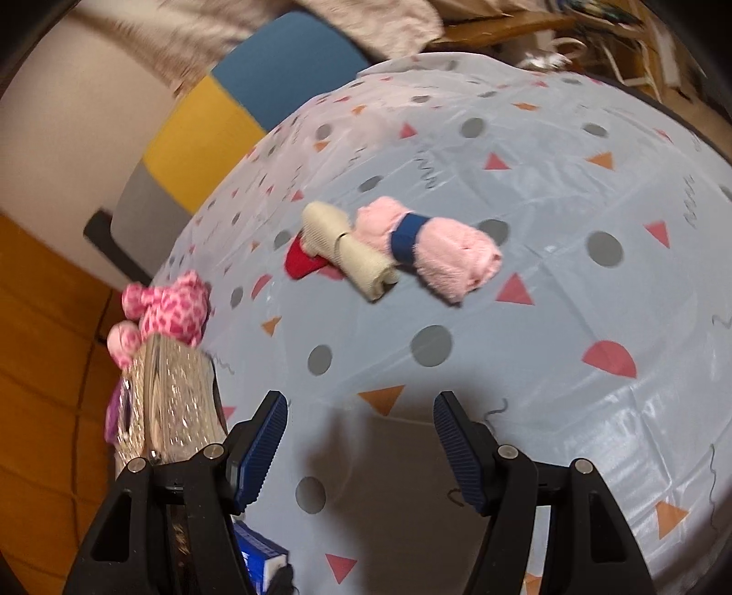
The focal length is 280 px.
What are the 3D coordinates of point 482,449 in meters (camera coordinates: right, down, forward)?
(0.038, 0.040, 0.075)

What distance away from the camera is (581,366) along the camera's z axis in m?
0.124

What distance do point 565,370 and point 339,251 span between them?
0.181 metres

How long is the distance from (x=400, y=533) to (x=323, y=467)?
0.078m

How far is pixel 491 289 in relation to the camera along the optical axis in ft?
0.584

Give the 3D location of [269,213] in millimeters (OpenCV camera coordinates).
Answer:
(-148, -175, 420)

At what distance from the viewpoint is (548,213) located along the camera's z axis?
17.0cm

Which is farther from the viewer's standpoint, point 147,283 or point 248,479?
point 147,283

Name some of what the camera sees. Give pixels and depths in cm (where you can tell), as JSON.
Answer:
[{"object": "beige rolled cloth", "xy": [347, 250], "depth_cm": 20.9}, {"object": "pink spotted plush", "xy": [169, 306], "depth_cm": 32.2}, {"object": "blue band", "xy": [407, 238]}]

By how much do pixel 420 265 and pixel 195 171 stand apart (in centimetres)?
87.5

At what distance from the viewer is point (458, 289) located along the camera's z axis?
0.169m

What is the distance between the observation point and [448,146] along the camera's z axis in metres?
0.248

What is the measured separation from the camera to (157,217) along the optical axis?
0.767 meters

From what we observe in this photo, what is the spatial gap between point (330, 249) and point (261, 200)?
328 millimetres

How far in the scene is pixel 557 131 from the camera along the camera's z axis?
0.606 feet

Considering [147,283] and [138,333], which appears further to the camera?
[147,283]

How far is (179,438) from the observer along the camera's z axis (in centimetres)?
19.7

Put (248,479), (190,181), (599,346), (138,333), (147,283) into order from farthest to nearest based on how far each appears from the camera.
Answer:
(147,283), (190,181), (138,333), (599,346), (248,479)
